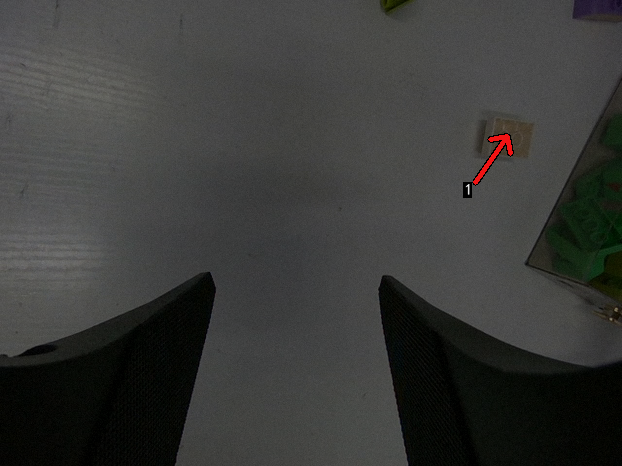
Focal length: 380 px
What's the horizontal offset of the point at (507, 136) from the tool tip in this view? 17.0 centimeters to the right
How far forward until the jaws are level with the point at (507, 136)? ~18.7 centimeters
